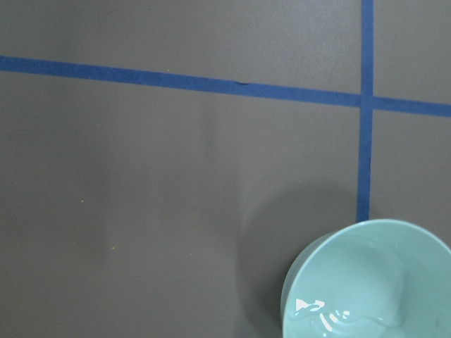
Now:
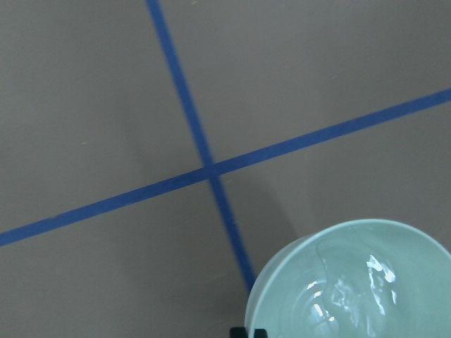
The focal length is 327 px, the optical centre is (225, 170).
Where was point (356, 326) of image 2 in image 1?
out of view
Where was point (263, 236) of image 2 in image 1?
out of view
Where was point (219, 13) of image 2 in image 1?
out of view
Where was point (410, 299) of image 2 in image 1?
out of view
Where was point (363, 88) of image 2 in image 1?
[13, 28]
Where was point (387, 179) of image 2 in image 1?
out of view
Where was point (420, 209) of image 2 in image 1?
[14, 187]
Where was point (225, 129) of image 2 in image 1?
out of view
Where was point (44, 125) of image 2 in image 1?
out of view
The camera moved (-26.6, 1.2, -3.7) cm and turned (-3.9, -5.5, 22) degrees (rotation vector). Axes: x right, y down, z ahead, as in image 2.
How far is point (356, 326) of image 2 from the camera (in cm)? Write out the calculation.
Same point in image 1: out of view, so can't triangulate
Depth by eye: about 22.5 cm
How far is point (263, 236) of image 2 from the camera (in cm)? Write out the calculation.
Same point in image 1: out of view, so can't triangulate
Depth by eye: about 26.8 cm
